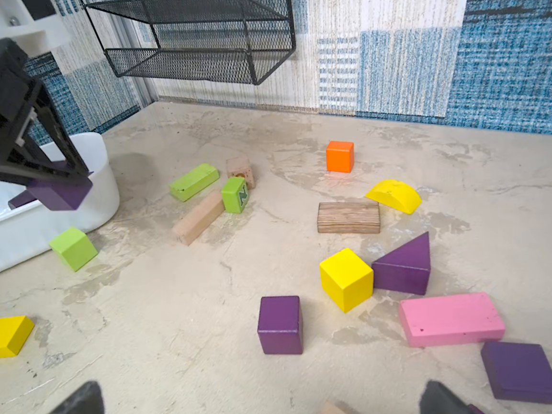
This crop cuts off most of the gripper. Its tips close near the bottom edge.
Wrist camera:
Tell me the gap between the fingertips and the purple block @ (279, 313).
14.2 cm
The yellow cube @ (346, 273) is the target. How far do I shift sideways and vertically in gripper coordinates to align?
right 6.3 cm, then down 5.8 cm
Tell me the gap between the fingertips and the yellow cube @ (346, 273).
16.9 cm
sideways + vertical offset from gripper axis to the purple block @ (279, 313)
right 1.0 cm, then down 7.3 cm
